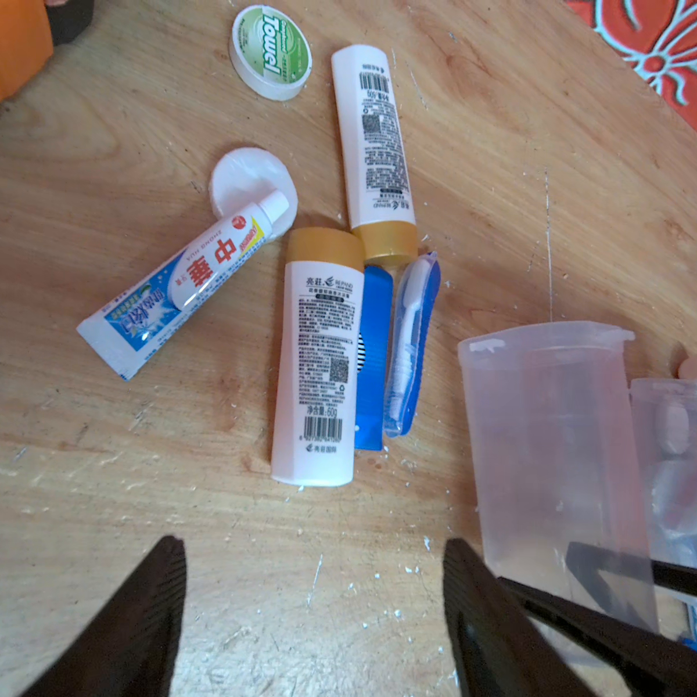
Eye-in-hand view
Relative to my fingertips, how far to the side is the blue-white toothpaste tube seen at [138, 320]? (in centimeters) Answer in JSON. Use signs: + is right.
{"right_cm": -7.8}
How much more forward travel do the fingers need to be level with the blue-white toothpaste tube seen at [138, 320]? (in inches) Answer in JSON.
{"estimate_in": 3.5}
